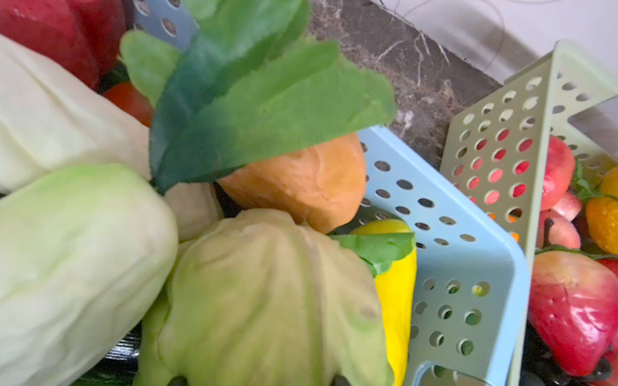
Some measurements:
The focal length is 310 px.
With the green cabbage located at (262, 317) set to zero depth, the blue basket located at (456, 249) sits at 11.1 centimetres.
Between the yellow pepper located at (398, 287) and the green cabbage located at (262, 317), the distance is 10.9 centimetres.
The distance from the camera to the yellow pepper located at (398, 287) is 16.9 centimetres.
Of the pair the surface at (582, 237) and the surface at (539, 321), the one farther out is the surface at (582, 237).
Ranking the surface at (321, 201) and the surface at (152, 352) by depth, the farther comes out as the surface at (321, 201).
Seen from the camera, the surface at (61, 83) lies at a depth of 9.1 centimetres.
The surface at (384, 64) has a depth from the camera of 28.3 centimetres.
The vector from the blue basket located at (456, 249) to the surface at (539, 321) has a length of 8.6 centimetres.
